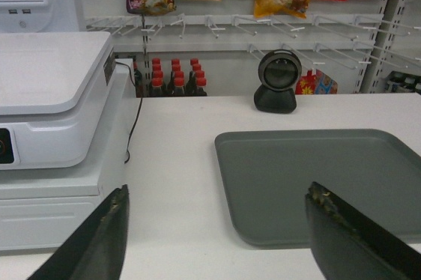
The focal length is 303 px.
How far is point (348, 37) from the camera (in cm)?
112.9
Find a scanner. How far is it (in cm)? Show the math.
Location: (278, 80)
Endpoints: (273, 112), (282, 49)
Apparent size = √((282 − 273)² + (112 − 49)²) = 64 px
Actual size ≈ 13.7 cm
Depth = focal length × actual size / apparent size = 303 × 13.7 / 64 = 64.9 cm
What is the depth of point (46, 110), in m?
0.280
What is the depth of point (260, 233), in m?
0.384
